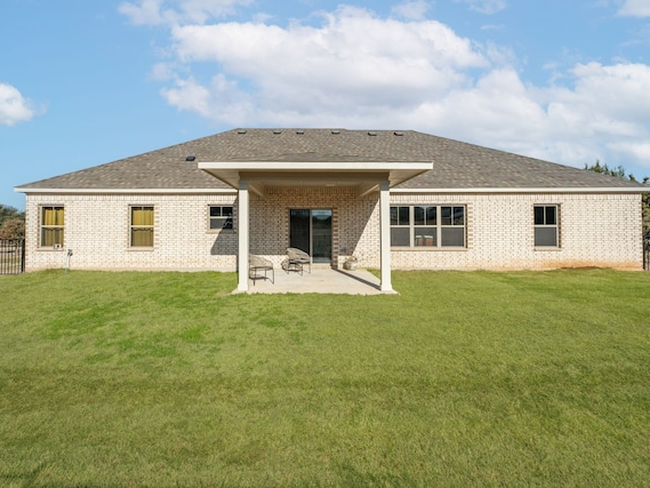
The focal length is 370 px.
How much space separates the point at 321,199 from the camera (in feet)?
47.1

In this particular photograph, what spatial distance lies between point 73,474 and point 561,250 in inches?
633

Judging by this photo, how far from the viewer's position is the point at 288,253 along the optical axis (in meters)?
13.0

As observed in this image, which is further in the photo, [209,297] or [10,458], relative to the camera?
[209,297]

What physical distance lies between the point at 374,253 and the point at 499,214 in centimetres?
514

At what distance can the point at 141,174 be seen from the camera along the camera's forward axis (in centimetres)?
1510

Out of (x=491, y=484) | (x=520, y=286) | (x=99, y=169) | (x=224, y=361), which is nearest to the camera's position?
(x=491, y=484)

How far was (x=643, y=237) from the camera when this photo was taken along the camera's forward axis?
1475 centimetres

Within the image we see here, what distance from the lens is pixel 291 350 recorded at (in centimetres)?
554

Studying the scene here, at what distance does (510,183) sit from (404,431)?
43.9 ft

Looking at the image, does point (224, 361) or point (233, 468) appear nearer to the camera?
point (233, 468)

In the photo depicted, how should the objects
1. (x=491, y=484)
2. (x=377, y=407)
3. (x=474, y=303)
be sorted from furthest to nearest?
(x=474, y=303) > (x=377, y=407) > (x=491, y=484)

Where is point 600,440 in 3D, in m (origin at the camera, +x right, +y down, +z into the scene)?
(2.40, 1.71, 3.19)

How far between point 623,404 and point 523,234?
459 inches

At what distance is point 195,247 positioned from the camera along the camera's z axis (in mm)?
14266

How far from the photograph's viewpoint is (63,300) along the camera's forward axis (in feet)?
29.7

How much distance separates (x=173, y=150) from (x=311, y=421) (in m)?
16.8

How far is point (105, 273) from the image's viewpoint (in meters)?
13.0

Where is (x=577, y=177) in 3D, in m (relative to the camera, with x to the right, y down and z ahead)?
(10.33, -2.71, 14.97)

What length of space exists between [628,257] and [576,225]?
7.71 feet

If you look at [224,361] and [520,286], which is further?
[520,286]

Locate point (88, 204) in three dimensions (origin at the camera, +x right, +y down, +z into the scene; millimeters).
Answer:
(-9202, -1557, 14213)

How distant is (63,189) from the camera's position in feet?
46.1
